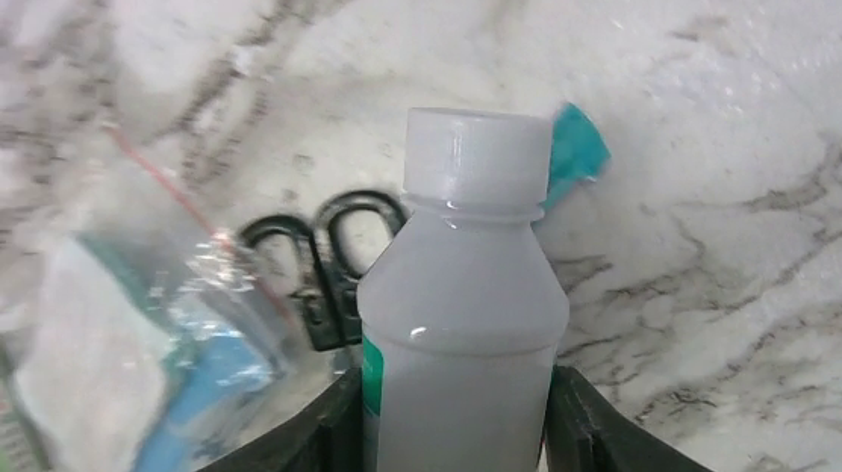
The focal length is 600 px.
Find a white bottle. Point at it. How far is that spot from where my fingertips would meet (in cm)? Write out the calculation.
Where the fingertips would meet: at (460, 378), depth: about 14.9 cm
White bottle: at (455, 318), depth: about 11.0 cm
Ahead = object depth - fingertip depth = 11.0 - 14.9 = -3.9 cm
Right of the fingertips: about 0.1 cm
Down from the fingertips: about -1.6 cm
Total distance = sqrt(ahead^2 + right^2 + down^2) = sqrt((-3.9)^2 + 0.1^2 + (-1.6)^2) = 4.2 cm
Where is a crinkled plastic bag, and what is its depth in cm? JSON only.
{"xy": [137, 348], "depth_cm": 19.1}
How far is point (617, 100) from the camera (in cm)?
16.7
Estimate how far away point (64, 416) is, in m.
0.221
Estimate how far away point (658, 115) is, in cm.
16.5
